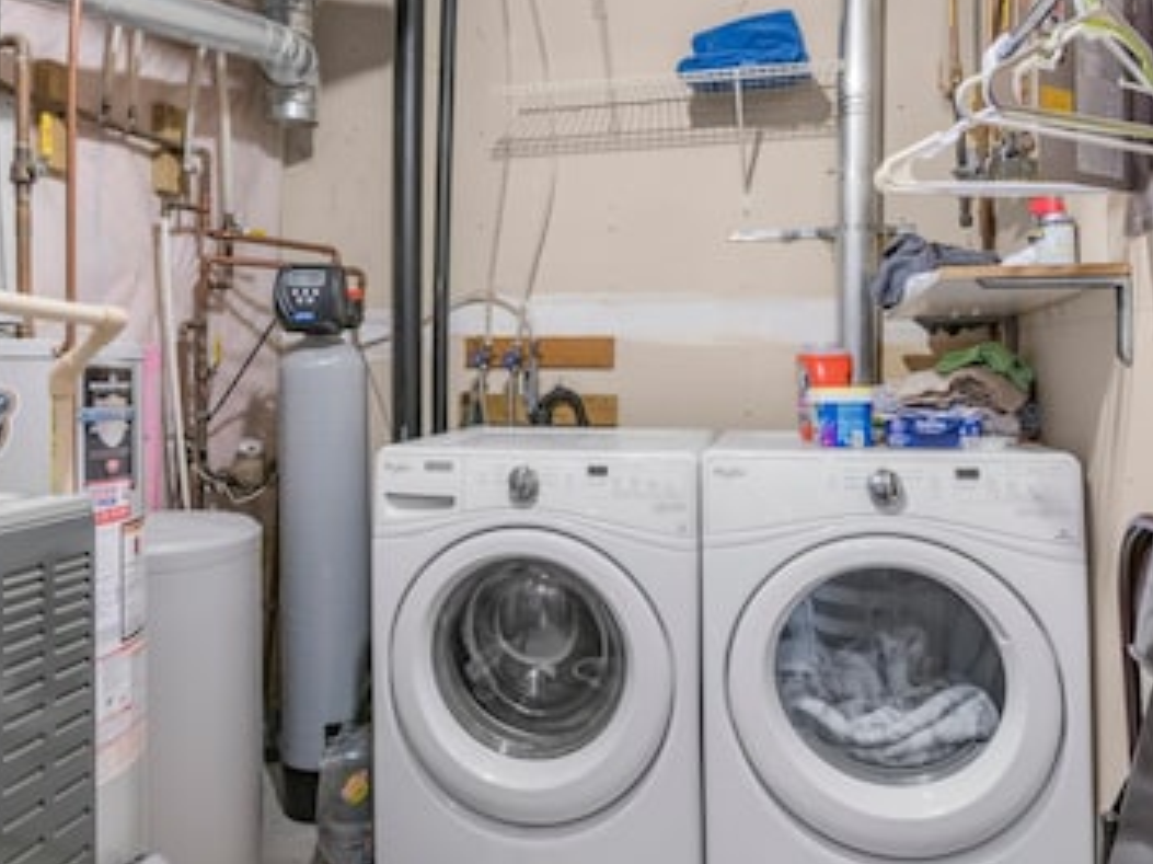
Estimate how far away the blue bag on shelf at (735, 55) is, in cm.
255.5
